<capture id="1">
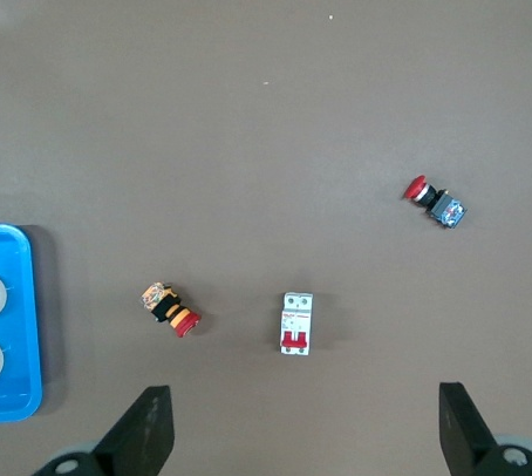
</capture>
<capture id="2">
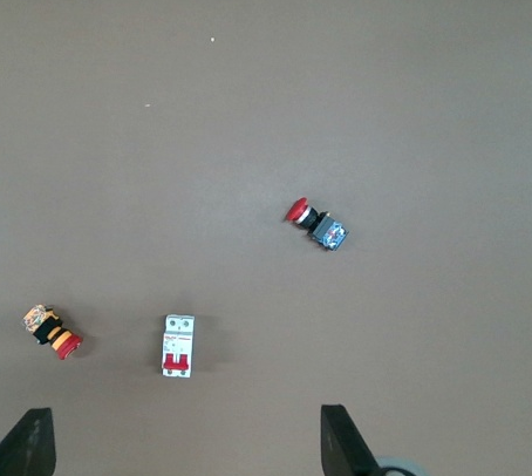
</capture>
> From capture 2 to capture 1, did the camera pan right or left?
left
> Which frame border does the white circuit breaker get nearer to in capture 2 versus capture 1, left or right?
left
